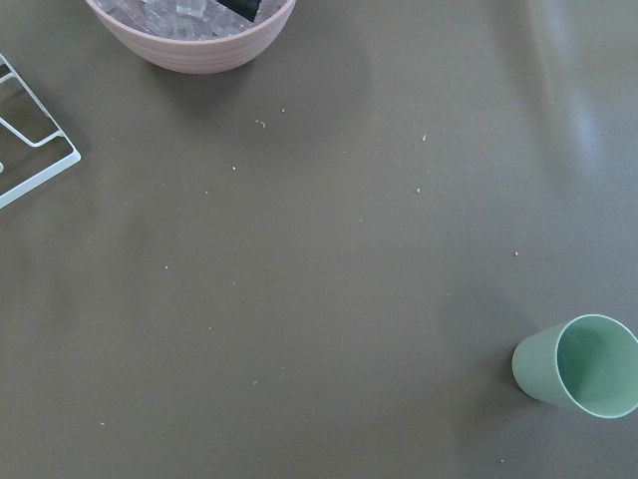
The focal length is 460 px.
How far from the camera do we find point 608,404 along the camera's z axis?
14.22 inches

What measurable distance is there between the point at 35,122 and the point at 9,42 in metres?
0.093

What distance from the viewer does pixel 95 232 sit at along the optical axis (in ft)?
1.332

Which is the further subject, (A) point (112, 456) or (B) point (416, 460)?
(B) point (416, 460)

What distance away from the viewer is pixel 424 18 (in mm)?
518

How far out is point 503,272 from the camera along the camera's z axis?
44.5 centimetres

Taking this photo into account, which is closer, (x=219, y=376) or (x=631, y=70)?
(x=219, y=376)

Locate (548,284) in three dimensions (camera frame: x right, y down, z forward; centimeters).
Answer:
(22.1, 4.1, 44.8)

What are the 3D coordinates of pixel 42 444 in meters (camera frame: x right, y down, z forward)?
(-0.214, 0.156, 0.356)

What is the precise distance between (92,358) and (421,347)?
27.8 centimetres

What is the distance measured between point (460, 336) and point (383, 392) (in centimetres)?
8.8

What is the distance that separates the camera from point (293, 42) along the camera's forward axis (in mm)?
487

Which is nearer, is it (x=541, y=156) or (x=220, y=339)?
(x=220, y=339)

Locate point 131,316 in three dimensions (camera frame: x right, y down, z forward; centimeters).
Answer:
(-15.8, 6.3, 39.0)

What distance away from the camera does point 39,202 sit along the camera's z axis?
407mm

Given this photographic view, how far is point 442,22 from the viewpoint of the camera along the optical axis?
52.0cm

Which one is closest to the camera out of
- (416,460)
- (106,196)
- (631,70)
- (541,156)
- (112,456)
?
(112,456)

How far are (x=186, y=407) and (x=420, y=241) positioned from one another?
25.3 centimetres

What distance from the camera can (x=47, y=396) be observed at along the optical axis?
365mm

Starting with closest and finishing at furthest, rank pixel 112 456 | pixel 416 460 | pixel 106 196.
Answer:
1. pixel 112 456
2. pixel 416 460
3. pixel 106 196

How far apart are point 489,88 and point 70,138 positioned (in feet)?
1.402

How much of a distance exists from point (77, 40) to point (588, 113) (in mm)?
542

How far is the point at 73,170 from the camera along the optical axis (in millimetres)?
419
